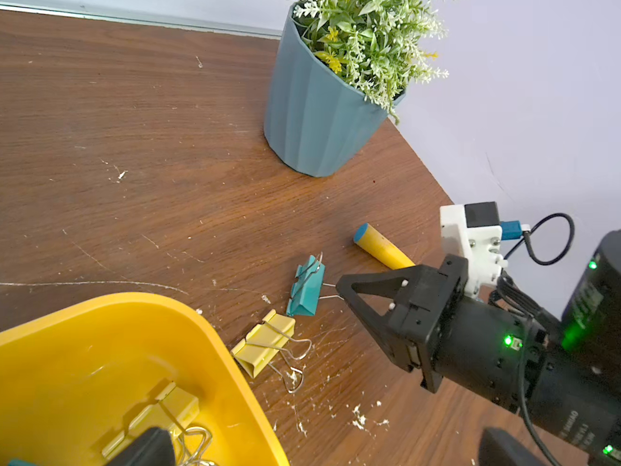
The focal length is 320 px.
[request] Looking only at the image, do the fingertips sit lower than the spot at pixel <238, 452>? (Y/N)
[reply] N.
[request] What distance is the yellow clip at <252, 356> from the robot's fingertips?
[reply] About 0.16 m.
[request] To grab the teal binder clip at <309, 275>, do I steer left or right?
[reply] Left.
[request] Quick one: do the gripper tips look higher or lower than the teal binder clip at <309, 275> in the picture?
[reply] Lower.
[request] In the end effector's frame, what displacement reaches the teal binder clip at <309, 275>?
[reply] Left by 0.01 m, down by 0.07 m, forward by 0.20 m.
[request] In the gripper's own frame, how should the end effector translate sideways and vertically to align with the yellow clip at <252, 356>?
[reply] Left by 0.05 m, down by 0.09 m.
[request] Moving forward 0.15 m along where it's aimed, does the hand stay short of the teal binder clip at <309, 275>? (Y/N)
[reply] Y.
